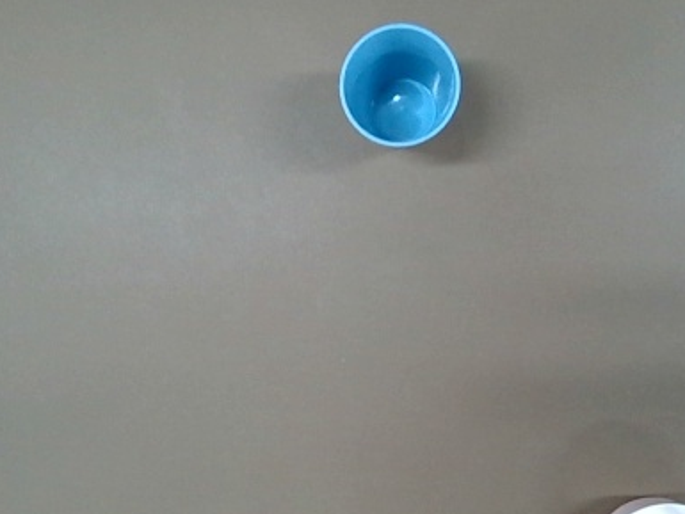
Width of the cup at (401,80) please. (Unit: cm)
8.6
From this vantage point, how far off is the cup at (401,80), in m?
0.564
